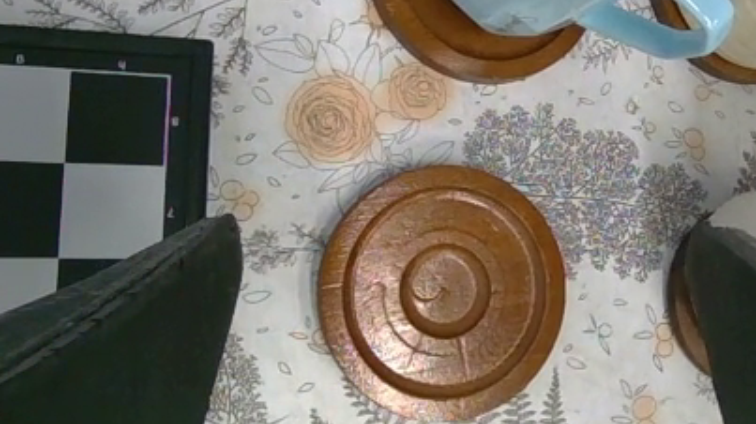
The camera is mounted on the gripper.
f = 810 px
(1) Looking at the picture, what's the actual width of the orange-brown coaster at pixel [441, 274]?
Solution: 11 centimeters.
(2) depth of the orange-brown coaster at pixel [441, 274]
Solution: 35 centimeters.
